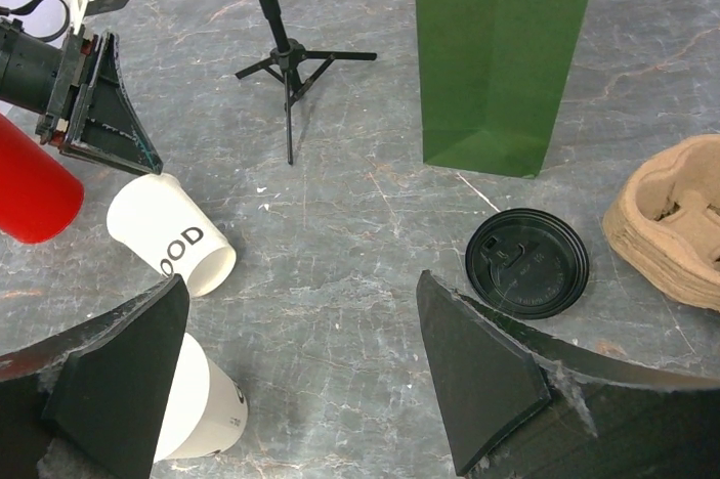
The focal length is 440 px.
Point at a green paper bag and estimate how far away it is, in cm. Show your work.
Location: (497, 33)
Opposite edges: (421, 82), (565, 82)
Span in pixels = 565 − 421 = 144 px
Actual span ≈ 10.8 cm
Depth = focal length × actual span ÷ span in pixels = 440 × 10.8 ÷ 144 = 33.0 cm
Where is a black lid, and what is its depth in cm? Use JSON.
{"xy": [526, 258], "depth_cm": 36.9}
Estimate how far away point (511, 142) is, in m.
0.39
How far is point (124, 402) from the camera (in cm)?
9.8
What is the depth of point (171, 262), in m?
0.40
